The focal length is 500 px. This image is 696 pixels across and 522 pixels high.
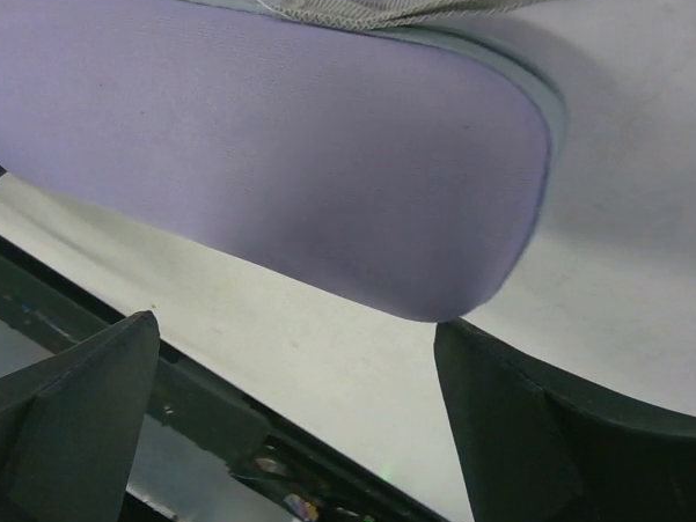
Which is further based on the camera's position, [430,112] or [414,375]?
[414,375]

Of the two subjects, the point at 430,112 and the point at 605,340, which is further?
the point at 605,340

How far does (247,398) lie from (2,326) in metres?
0.30

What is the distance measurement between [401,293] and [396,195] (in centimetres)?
2.6

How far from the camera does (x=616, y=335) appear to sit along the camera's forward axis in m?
0.19

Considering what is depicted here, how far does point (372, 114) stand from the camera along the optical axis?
0.370ft

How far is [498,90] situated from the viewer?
105 mm

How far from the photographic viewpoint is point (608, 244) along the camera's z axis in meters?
0.17

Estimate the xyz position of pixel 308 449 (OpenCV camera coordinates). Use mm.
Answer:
(-31, 144, 383)

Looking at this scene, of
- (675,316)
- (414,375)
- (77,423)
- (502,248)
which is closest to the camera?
(77,423)

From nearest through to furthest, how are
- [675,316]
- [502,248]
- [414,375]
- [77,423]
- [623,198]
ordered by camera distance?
[77,423] → [502,248] → [623,198] → [675,316] → [414,375]

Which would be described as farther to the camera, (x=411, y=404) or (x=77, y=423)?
(x=411, y=404)

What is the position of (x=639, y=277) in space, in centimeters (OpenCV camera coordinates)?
(9.4, 0.5, 17.1)

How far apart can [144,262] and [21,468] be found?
0.23m

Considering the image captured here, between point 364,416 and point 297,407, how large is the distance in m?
0.05

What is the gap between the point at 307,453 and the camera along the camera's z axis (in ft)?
1.26

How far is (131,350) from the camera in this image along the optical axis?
0.12m

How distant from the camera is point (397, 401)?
0.28 m

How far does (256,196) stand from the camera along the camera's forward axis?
0.426 feet

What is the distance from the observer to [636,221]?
0.16 metres

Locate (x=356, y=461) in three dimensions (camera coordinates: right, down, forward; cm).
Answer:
(0.5, 14.3, 36.0)

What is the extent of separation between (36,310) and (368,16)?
0.40 metres

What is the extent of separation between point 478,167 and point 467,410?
0.186 feet
